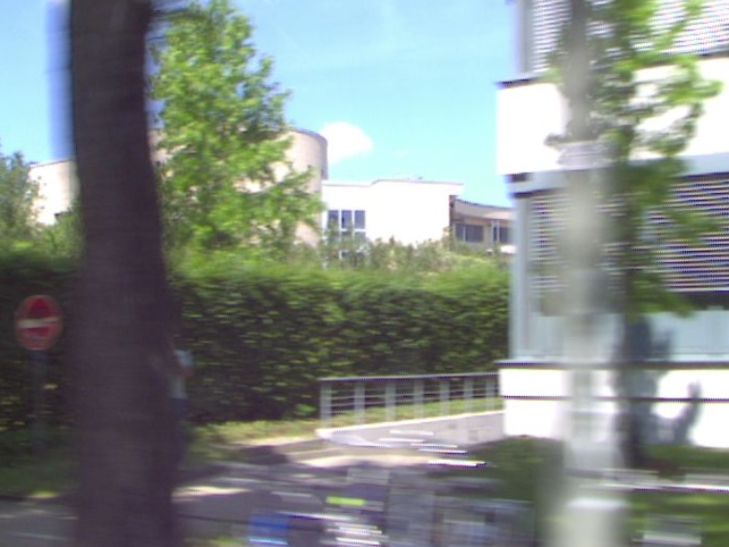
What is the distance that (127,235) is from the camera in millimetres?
5673

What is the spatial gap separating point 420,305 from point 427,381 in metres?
1.89

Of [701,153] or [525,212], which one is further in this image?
[525,212]

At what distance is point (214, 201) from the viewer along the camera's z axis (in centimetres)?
3223

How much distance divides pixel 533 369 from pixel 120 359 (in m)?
12.5

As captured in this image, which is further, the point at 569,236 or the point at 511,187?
the point at 511,187

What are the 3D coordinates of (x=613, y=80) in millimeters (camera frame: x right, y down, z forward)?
(1060, -787, 4862)

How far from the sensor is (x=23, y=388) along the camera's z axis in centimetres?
1561

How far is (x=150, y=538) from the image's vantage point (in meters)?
5.64

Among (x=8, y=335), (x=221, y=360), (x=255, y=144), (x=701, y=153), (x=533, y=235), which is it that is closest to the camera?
(x=8, y=335)

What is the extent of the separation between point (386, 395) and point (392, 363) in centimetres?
75

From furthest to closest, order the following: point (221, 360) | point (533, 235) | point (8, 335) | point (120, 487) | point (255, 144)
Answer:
1. point (255, 144)
2. point (221, 360)
3. point (533, 235)
4. point (8, 335)
5. point (120, 487)

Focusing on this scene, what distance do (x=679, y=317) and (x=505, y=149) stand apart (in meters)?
5.12

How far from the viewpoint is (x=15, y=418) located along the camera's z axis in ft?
51.5

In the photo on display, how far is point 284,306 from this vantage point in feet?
68.5

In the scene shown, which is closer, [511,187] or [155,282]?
[155,282]

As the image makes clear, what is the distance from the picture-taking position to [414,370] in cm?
2544

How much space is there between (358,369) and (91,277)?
17.8 metres

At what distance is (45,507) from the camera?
11.4 metres

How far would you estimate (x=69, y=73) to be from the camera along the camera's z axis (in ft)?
19.2

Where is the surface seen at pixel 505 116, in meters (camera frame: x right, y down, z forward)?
(2.21, -2.39, 17.99)

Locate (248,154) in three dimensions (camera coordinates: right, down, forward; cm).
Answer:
(-317, -308, 3042)

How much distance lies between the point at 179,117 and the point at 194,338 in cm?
1228
